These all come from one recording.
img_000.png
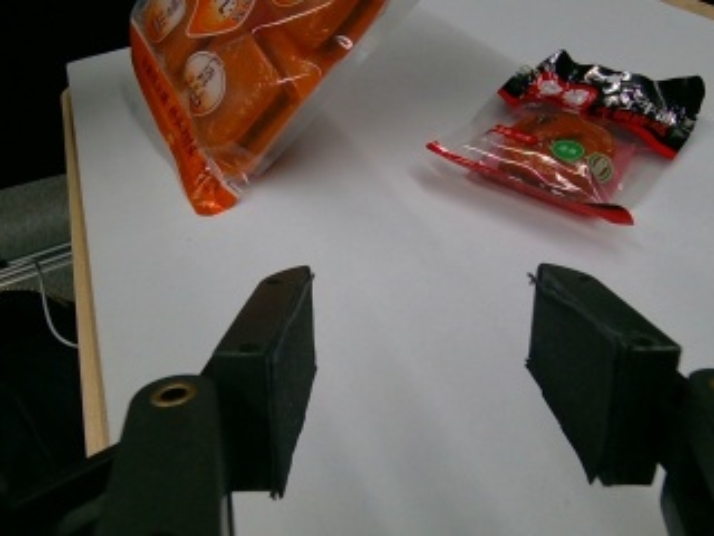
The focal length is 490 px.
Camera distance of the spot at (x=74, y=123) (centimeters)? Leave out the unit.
36.8

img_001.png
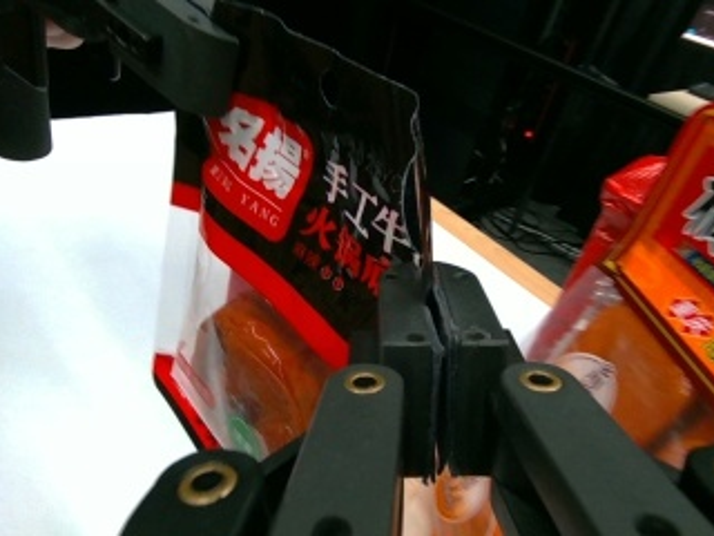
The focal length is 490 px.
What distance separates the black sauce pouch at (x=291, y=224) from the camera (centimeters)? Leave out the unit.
12.6

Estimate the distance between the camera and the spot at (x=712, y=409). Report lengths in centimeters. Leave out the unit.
15.4

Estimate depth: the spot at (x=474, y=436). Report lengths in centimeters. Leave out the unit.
7.8

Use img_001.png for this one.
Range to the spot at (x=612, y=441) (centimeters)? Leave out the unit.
5.5

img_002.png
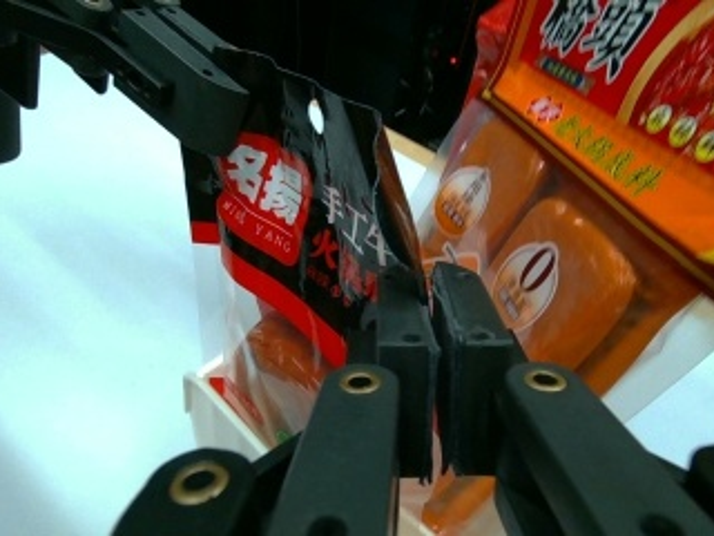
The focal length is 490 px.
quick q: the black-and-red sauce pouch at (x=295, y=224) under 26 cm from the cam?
yes

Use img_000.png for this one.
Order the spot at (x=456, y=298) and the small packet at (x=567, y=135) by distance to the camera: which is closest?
spot at (x=456, y=298)

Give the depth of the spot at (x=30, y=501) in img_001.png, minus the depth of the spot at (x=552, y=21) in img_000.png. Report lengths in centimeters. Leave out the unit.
-16.7

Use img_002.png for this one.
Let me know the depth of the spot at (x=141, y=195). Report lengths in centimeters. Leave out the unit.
40.6

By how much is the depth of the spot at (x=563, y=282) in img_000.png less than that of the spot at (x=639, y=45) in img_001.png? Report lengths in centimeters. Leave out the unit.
164.1

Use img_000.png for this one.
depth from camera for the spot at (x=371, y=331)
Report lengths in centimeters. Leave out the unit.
21.6

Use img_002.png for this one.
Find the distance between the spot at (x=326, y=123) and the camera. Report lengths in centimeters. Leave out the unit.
10.5

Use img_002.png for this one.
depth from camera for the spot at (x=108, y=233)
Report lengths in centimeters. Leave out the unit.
36.5

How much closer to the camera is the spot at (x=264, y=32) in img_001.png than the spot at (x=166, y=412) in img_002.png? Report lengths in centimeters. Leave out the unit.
14.1

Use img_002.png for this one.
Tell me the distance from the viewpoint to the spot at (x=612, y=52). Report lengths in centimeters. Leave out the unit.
18.1

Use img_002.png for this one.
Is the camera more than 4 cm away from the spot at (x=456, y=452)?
yes

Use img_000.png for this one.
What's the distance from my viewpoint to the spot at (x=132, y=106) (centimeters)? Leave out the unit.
37.6

